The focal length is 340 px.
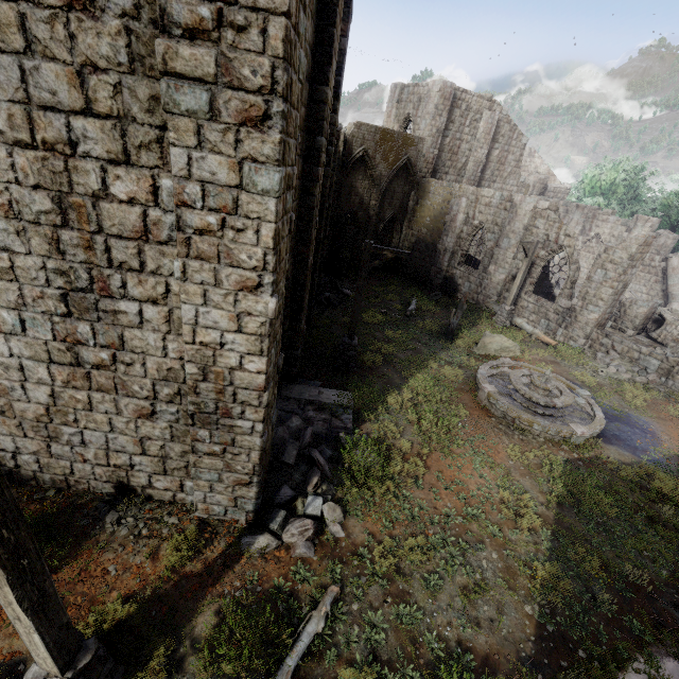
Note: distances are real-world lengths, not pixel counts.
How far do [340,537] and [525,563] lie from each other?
3.86 meters

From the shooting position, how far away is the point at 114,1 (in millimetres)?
3566

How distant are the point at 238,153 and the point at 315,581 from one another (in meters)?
7.03

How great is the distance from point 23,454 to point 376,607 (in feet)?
24.6

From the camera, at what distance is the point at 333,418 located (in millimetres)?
10039

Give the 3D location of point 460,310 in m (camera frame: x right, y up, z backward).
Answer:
(5.72, 1.37, -15.98)

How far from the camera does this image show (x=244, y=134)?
12.7 feet

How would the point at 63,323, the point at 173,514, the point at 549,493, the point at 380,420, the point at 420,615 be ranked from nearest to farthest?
the point at 63,323 → the point at 420,615 → the point at 173,514 → the point at 549,493 → the point at 380,420

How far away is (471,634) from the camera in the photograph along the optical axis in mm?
5797

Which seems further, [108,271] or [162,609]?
[162,609]

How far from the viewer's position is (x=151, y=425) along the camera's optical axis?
20.8ft

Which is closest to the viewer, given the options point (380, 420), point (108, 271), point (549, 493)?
point (108, 271)

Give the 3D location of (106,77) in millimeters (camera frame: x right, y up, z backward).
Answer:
(-2673, 3002, -3896)

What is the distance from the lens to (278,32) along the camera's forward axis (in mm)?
3416

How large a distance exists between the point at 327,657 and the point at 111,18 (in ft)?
28.9

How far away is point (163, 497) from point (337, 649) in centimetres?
443

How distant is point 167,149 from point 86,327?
3.15 m

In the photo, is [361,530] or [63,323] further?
[361,530]

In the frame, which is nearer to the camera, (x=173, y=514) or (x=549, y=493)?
(x=173, y=514)

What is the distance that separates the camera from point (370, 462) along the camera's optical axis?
27.3 ft

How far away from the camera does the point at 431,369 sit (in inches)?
538

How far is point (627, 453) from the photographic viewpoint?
34.0 ft

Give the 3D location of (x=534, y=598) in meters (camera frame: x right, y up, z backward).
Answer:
(3.68, -4.91, -6.42)
